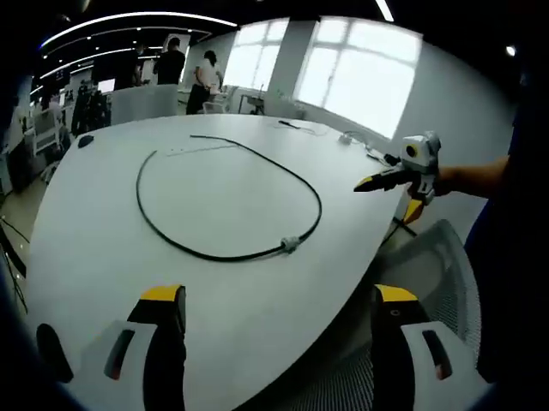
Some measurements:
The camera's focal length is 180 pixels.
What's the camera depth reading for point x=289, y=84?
2.70 meters

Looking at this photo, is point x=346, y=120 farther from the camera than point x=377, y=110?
yep

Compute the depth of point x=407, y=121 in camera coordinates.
1.63 meters

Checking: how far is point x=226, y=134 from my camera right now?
0.74 meters

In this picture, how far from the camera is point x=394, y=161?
1.37 meters

